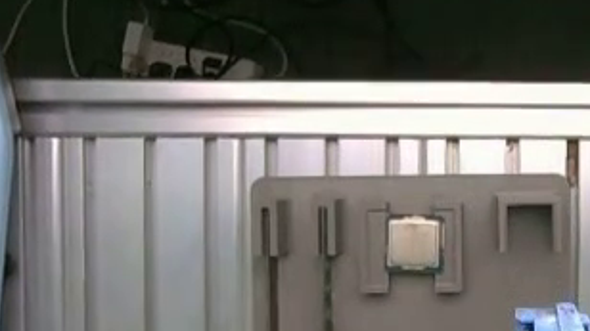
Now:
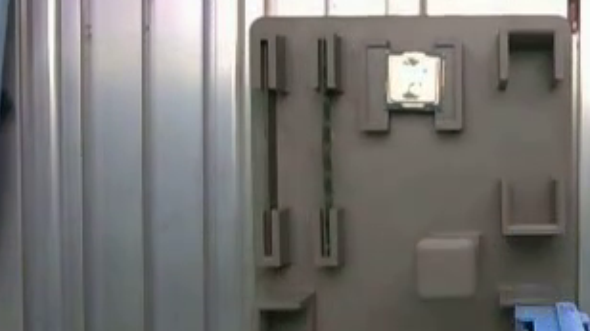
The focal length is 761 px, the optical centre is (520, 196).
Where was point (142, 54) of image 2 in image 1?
[144, 212]
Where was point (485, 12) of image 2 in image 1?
[484, 171]
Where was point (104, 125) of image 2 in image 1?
[107, 282]
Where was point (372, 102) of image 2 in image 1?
[373, 264]
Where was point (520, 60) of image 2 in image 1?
[518, 220]
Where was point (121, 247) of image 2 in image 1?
out of view
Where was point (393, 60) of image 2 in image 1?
[394, 224]
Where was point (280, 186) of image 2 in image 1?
out of view
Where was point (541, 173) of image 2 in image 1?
out of view
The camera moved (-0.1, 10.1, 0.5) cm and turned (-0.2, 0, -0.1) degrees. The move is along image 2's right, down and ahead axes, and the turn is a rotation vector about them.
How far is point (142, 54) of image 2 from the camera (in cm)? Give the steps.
Match in image 1: (144, 212)
Lens distortion: small
Corrected for the turn = (144, 212) rotated by (0.2, 0, 0.1) degrees = (144, 209)
Disparity in y = 209 - 54 = 155 px
Pixels from centre = 209 - 196 = 13 px
Depth = (focal length · move down - pixels from centre · move ahead) / disparity = (761 · 10.1 - 13 · 0.5) / 155 = (7686.1 - 6.5) / 155 = 7679.6 / 155 = 49.5 cm
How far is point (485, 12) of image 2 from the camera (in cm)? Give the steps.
Match in image 1: (484, 171)
Lens distortion: small
Corrected for the turn = (484, 171) rotated by (0.2, 0, 0.1) degrees = (484, 168)
Disparity in y = 168 - 12 = 156 px
Pixels from centre = 168 - 196 = -28 px
Depth = (focal length · move down - pixels from centre · move ahead) / disparity = (761 · 10.1 - (-28) · 0.5) / 156 = (7686.1 - (-14)) / 156 = 7700.1 / 156 = 49.4 cm
